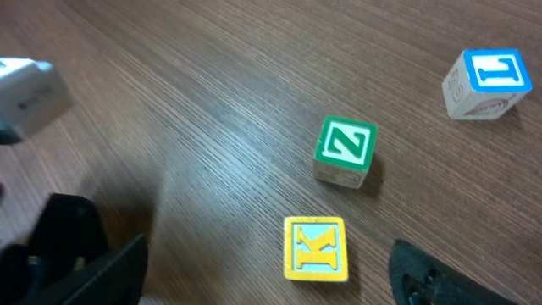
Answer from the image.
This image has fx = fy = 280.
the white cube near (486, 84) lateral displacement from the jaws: 12.8 centimetres right.
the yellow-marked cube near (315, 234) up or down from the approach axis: Down.
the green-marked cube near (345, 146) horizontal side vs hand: Right.
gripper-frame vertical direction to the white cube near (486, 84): Up.
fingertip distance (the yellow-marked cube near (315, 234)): 5.1 centimetres.
